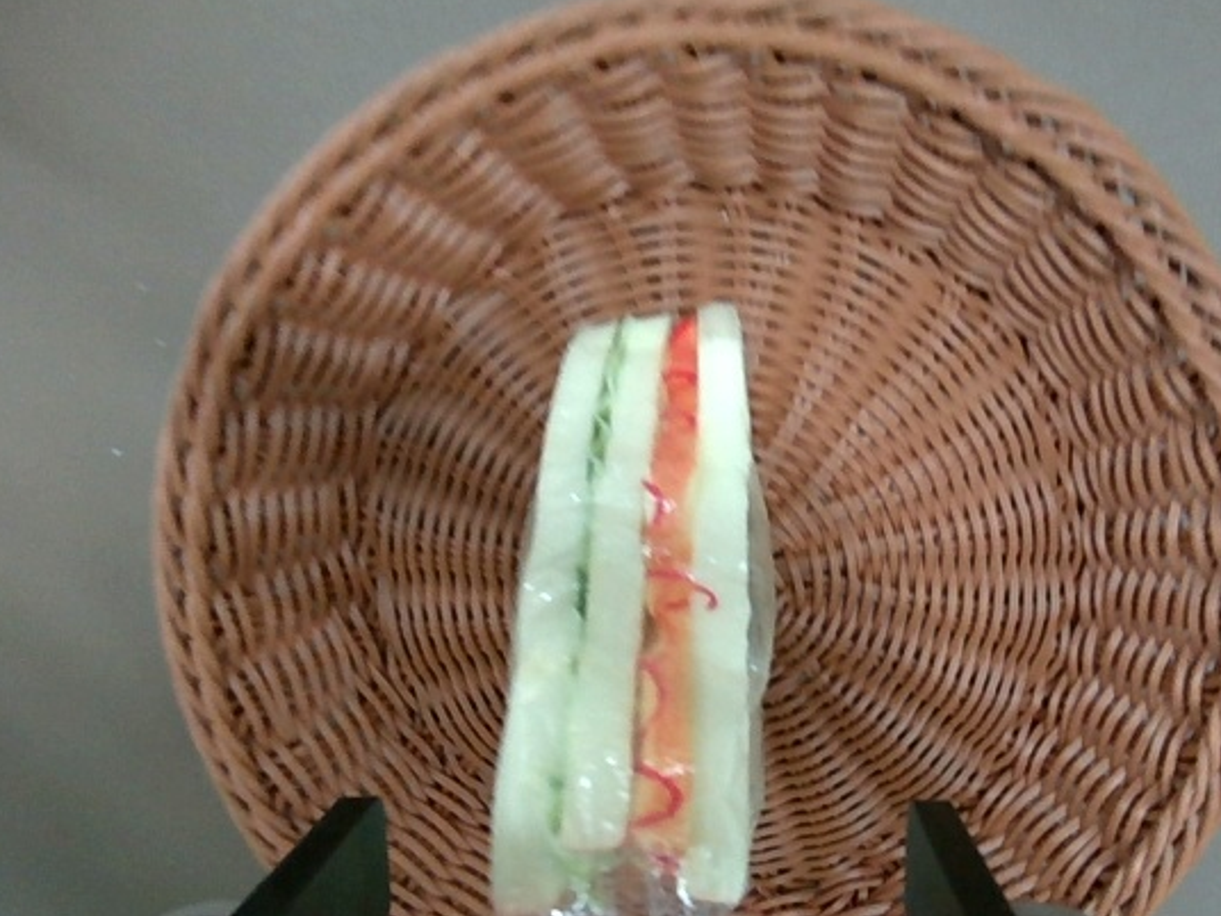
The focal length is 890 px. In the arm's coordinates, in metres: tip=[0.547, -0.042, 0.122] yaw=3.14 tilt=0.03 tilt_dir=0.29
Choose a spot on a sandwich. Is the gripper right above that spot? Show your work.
Sandwich: pixel (632, 657)
Going straight down, the gripper lands at: (654, 808)
Error right in the picture ≈ -0.006 m
Error up in the picture ≈ 0.023 m
Picture right, in the arm's axes = (cos(yaw), sin(yaw)) = (cos(3.14), sin(3.14)) = (-1.000, 0.002)
Picture up, in the arm's axes = (-sin(yaw), cos(yaw)) = (-0.002, -1.000)
Move = error right × picture right + error up × picture up = -0.006 × (-1.000, 0.002) + 0.023 × (-0.002, -1.000) = (0.006, -0.023) m
Target = tip + move = (0.547, -0.042) + (0.006, -0.023) = (0.553, -0.065) m
Distance to move = √(0.006² + (-0.023)²) = 0.024 m
Lined up (within 0.02 m)? 0.024 ≥ 0.02, so no
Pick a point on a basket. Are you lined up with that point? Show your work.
Basket: pixel (1010, 472)
Going straight down, the gripper lands at: (654, 808)
Error right in the picture ≈ 0.095 m
Error up in the picture ≈ 0.051 m
Picture right, in the arm's axes = (cos(yaw), sin(yaw)) = (cos(3.14), sin(3.14)) = (-1.000, 0.002)
Picture up, in the arm's axes = (-sin(yaw), cos(yaw)) = (-0.002, -1.000)
Move = error right × picture right + error up × picture up = 0.095 × (-1.000, 0.002) + 0.051 × (-0.002, -1.000) = (-0.095, -0.051) m
Target = tip + move = (0.547, -0.042) + (-0.095, -0.051) = (0.452, -0.093) m
Distance to move = √((-0.095)² + (-0.051)²) = 0.108 m
Lined up (within 0.02 m)? 0.108 ≥ 0.02, so no
